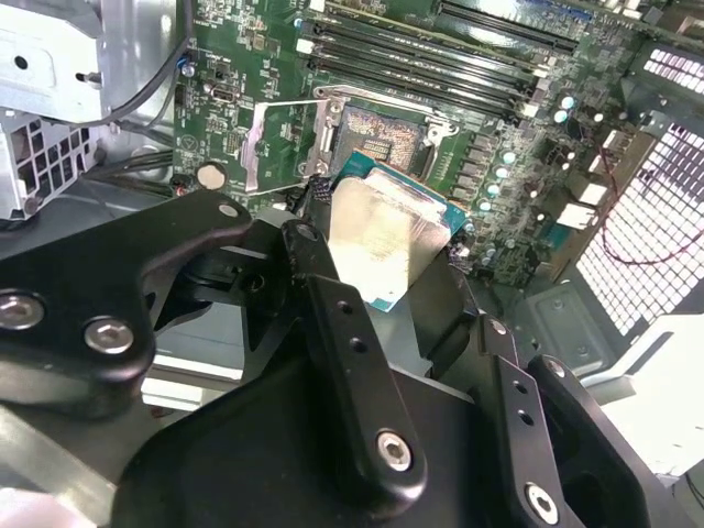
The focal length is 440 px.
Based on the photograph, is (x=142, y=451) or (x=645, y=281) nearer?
(x=142, y=451)

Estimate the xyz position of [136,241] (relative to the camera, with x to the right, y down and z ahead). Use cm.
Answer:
(-4.0, -0.4, 8.2)

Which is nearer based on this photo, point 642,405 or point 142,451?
point 142,451

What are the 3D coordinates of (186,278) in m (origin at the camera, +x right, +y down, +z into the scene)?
(-0.038, 0.004, 0.102)

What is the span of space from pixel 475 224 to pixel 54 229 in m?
0.308

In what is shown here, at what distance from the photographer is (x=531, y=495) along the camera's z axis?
0.066 m

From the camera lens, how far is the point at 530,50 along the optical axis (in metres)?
0.271

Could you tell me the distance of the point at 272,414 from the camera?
0.067 meters

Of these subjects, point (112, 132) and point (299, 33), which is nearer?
point (299, 33)

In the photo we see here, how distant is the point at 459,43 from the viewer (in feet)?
0.826

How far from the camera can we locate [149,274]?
0.255 feet

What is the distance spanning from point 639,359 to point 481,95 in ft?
0.615

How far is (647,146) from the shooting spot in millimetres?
274

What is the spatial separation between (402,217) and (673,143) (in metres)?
0.219

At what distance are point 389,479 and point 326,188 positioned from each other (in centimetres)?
9.6

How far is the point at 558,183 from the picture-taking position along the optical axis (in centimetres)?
32.4

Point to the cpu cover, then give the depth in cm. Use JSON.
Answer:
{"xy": [281, 147], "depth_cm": 31.4}

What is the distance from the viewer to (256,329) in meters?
0.108
